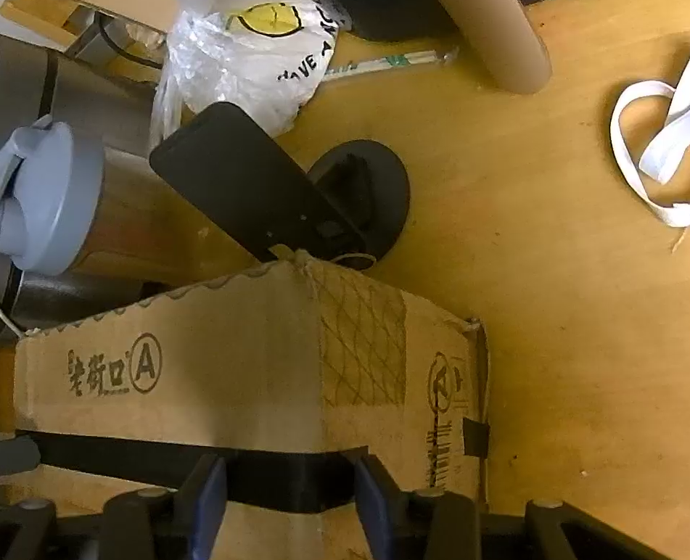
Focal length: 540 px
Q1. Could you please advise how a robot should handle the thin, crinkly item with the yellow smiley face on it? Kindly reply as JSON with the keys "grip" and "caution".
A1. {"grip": "Pinch a gathered fold of the material gently", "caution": "Lift slowly, as it may tear or snag and could have something inside"}

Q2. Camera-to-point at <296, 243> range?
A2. 11.9 inches

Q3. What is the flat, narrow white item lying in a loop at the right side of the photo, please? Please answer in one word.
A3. Strap

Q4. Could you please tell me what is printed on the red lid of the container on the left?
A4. The lid is greyish blue, not red.

